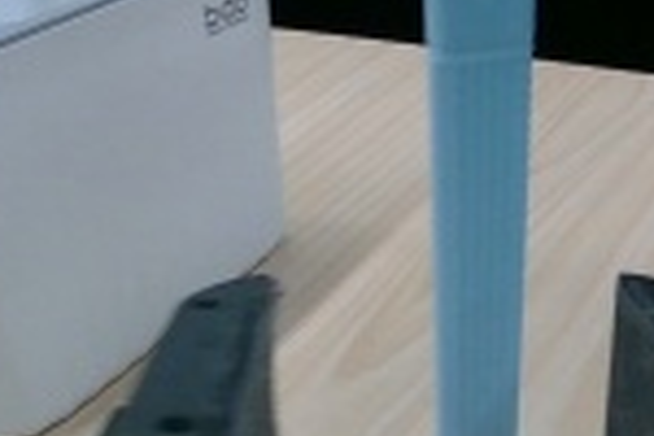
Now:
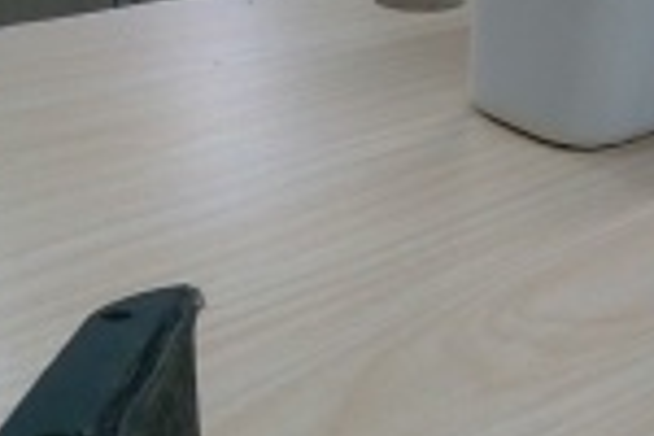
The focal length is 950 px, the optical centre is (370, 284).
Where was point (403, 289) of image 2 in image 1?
out of view
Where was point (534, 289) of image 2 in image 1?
out of view
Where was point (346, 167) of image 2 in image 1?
out of view
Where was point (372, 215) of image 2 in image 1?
out of view
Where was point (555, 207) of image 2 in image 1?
out of view
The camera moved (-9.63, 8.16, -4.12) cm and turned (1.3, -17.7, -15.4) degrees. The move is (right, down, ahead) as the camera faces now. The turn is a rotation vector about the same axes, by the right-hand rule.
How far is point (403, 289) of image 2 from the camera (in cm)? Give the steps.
In image 1: out of view, so can't triangulate
Estimated depth ≈ 25.0 cm
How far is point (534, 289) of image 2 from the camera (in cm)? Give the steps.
In image 1: out of view, so can't triangulate
Estimated depth ≈ 25.2 cm
